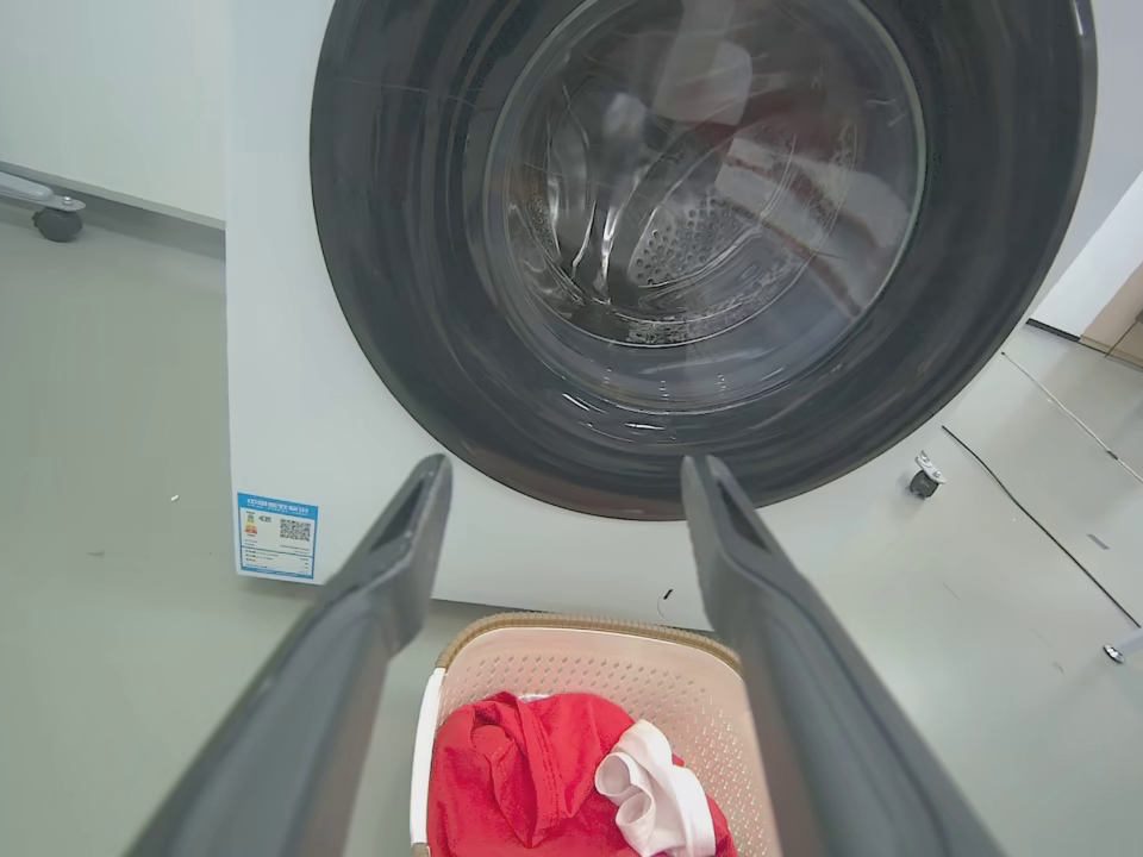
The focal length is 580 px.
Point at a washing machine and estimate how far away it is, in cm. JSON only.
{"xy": [643, 233], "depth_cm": 41.9}
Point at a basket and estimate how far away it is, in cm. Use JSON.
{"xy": [654, 668], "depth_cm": 51.5}
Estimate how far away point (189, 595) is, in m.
0.55
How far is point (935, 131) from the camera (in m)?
0.34
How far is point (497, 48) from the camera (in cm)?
29.5
